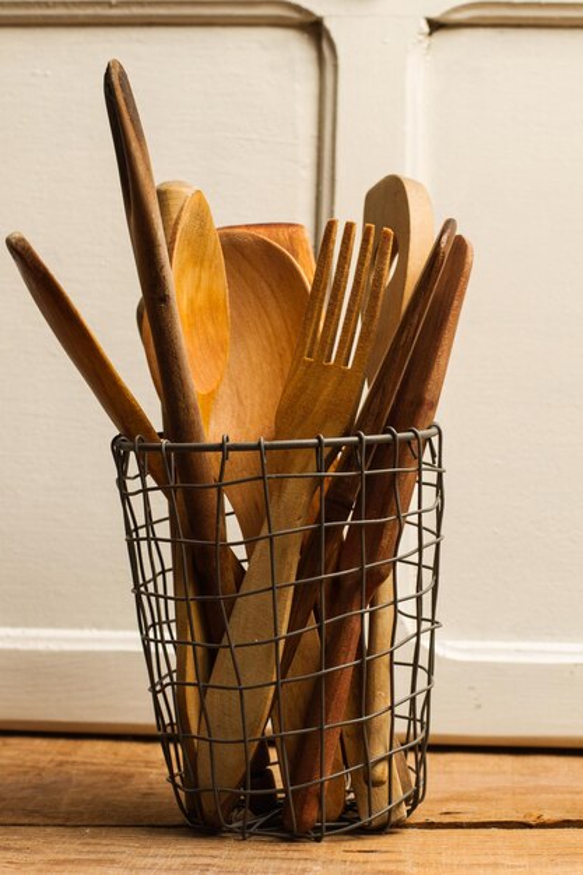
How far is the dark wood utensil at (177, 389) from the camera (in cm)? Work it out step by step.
Edge pixels: (111, 61), (228, 619)
Real size parallel to the image plane ≈ 27.0 cm
Size in pixels = √((228 - 111)² + (619 - 61)²) = 570 px
Focal length ≈ 2150 px
Depth = focal length × real size / size in pixels = 2150 × 27.0 / 570 = 101.8 cm
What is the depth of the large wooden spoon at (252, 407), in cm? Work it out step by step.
Edge pixels: (260, 236), (248, 546)
Real size parallel to the image plane ≈ 15.9 cm
Size in pixels = √((260 - 248)² + (546 - 236)²) = 310 px
Depth = focal length × real size / size in pixels = 2150 × 15.9 / 310 = 110.3 cm
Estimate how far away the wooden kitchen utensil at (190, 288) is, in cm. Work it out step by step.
Edge pixels: (206, 200), (206, 435)
Real size parallel to the image plane ≈ 11.8 cm
Size in pixels = 435 - 200 = 235 px
Depth = focal length × real size / size in pixels = 2150 × 11.8 / 235 = 108.0 cm
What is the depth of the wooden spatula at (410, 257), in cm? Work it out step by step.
Edge pixels: (369, 189), (374, 378)
Real size parallel to the image plane ≈ 9.5 cm
Size in pixels = √((374 - 369)² + (378 - 189)²) = 189 px
Depth = focal length × real size / size in pixels = 2150 × 9.5 / 189 = 108.1 cm
